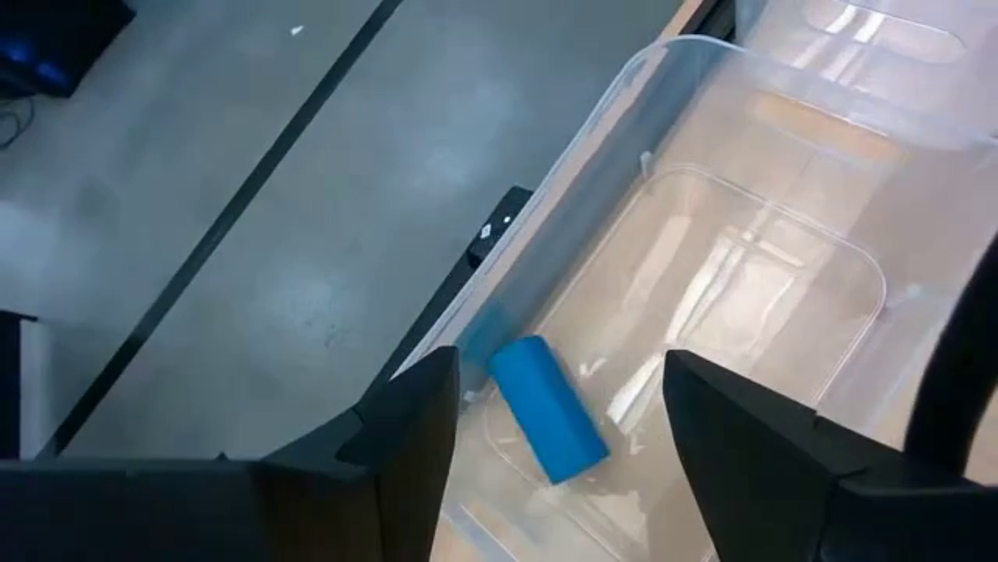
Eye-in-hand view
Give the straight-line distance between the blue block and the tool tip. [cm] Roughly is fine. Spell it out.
eleven centimetres
